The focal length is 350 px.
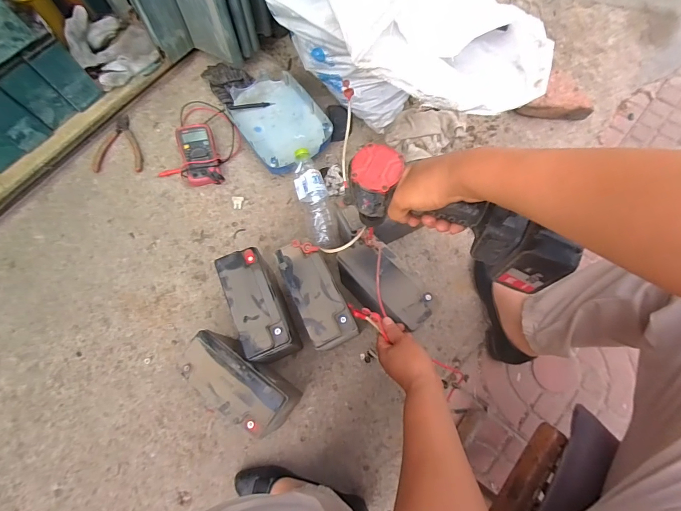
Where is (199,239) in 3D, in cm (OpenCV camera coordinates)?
(-31.2, -3.5, 77.1)

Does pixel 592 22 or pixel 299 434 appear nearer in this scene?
pixel 299 434

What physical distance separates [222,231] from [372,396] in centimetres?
47.2

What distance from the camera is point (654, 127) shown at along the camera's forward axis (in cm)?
87.6

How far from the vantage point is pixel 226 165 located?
0.815 meters

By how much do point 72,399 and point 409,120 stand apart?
907 millimetres

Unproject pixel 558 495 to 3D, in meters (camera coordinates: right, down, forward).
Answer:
(0.243, 0.267, 0.396)

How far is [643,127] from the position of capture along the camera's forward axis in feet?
2.872

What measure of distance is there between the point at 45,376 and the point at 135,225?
34.0 cm

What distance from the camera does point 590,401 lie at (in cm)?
69.3

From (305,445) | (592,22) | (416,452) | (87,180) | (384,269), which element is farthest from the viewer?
(592,22)

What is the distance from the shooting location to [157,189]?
2.620 feet

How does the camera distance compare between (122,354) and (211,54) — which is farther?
(211,54)

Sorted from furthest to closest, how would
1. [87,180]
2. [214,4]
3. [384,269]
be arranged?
[87,180] → [214,4] → [384,269]

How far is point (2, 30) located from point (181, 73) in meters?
0.330

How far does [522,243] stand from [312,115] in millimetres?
644

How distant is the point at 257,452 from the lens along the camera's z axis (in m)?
0.651

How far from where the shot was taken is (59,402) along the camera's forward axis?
67.4cm

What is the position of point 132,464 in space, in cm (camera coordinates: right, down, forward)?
(-38.1, 38.3, 64.4)

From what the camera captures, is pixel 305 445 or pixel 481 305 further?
pixel 481 305

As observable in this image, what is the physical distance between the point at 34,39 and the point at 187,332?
66.0cm

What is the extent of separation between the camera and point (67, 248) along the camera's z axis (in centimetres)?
75.5

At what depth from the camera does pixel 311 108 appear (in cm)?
83.8
